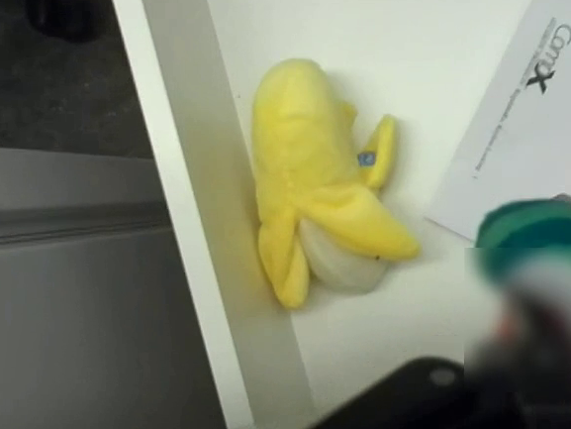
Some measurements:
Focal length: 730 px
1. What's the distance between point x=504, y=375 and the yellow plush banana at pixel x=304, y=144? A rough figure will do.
Roughly 245 mm in a straight line.
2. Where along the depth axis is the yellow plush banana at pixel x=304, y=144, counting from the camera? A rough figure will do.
Roughly 358 mm.
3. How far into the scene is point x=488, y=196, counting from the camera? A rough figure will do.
Point x=488, y=196 sits about 384 mm away.
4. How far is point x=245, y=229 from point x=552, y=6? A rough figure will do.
approx 202 mm
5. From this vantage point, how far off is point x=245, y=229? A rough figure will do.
About 389 mm from the camera.
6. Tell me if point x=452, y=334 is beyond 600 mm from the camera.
no
